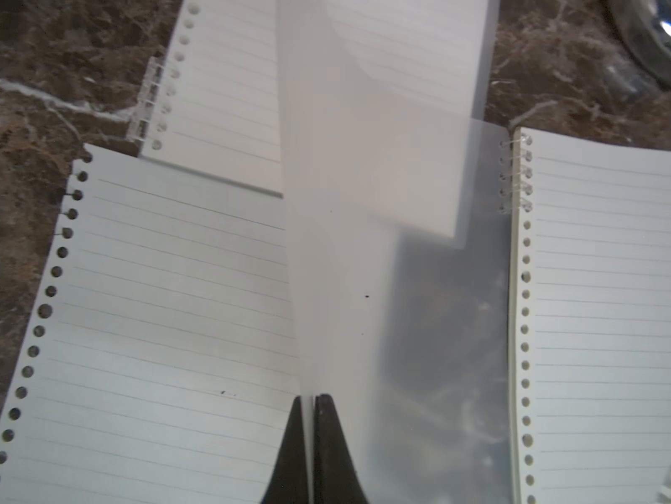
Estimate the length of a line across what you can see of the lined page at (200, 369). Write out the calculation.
Actual span ≈ 13.7 cm
Opposite edges: (31, 319), (294, 397)
Span in pixels = √((294 − 31)² + (397 − 319)²) = 274 px
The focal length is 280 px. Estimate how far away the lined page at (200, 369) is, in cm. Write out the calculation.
Distance = focal length × actual span / span in pixels = 280 × 13.7 / 274 = 14.0 cm
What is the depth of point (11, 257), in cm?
14.2
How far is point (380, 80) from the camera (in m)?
0.17
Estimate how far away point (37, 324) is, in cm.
14.0
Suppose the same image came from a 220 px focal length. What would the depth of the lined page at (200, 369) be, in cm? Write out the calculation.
Distance = focal length × actual span / span in pixels = 220 × 13.7 / 274 = 11.0 cm
